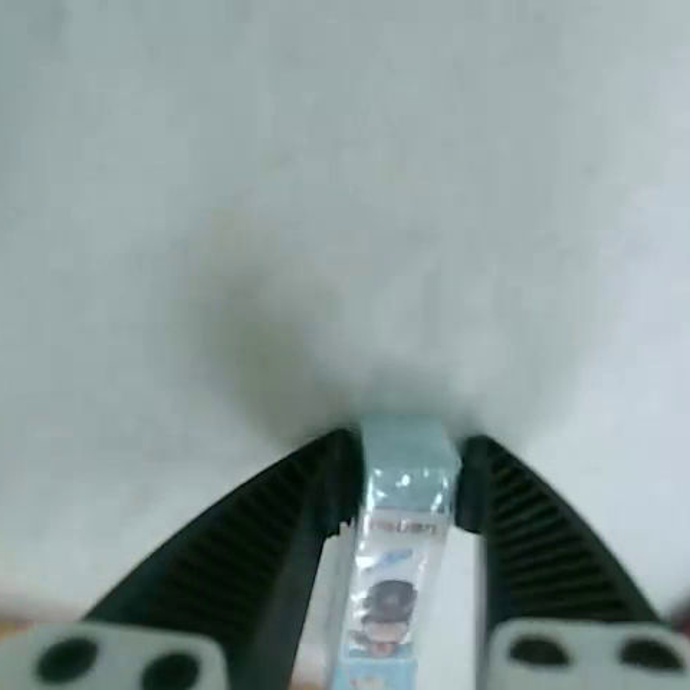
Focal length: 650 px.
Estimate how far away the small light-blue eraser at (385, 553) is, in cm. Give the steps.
Real size ≈ 1.7 cm
Opposite edges: (351, 548), (441, 563)
Size in pixels = √((441 - 351)² + (563 - 548)²) = 91 px
Depth = focal length · real size / size in pixels = 650 · 1.7 / 91 = 12.1 cm
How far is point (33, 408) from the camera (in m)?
0.119
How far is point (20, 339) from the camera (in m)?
0.113
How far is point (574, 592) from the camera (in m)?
0.088
